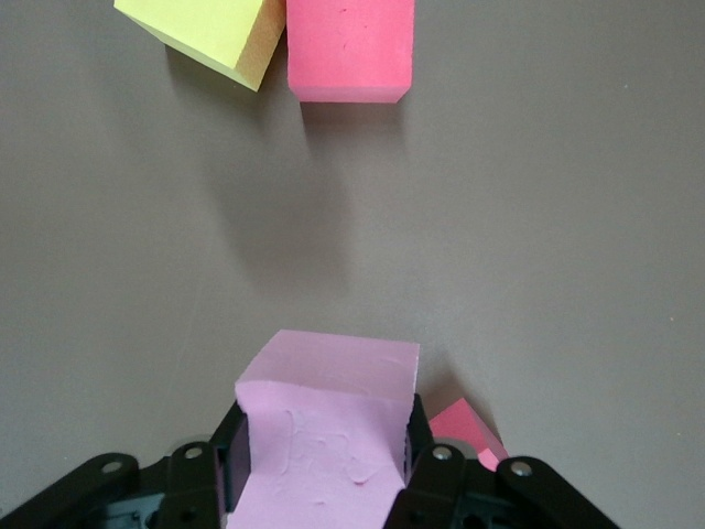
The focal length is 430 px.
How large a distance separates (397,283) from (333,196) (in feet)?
0.245

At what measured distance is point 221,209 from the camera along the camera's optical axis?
0.927 ft

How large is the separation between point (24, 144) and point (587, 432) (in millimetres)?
449

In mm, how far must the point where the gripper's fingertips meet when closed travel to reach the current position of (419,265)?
157

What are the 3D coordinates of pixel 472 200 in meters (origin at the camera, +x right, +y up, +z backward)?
(0.078, 0.046, -0.286)

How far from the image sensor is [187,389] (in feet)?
1.033

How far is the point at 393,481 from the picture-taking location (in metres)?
0.136

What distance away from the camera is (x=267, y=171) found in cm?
27.7

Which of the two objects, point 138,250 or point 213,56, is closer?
point 213,56

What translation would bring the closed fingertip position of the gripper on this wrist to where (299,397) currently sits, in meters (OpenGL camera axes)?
(-0.008, 0.022, 0.029)

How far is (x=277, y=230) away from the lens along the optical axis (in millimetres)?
287

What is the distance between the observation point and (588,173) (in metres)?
0.284

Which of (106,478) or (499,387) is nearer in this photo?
(106,478)

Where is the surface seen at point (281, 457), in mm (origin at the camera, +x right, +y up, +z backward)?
(-24, -62, -139)

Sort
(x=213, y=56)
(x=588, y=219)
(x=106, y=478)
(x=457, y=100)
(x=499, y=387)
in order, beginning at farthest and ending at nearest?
(x=499, y=387)
(x=588, y=219)
(x=457, y=100)
(x=213, y=56)
(x=106, y=478)

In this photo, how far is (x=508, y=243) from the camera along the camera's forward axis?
0.294m

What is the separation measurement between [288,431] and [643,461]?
342 mm

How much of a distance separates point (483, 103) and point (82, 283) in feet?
0.967

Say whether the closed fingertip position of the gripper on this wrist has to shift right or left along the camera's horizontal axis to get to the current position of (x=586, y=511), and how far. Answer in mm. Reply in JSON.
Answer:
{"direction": "right", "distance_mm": 60}

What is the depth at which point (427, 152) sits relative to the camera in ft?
0.911

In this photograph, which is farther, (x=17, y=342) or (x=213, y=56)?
(x=17, y=342)

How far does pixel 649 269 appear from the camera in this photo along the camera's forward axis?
302 millimetres

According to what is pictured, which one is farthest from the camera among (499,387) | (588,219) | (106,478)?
(499,387)

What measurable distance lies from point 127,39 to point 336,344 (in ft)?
0.757

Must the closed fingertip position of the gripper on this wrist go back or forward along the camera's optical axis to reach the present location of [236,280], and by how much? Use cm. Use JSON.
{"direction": "forward", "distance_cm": 13.1}

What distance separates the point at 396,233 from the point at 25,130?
24.5 cm

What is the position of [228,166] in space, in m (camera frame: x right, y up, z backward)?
(-0.083, 0.066, -0.276)
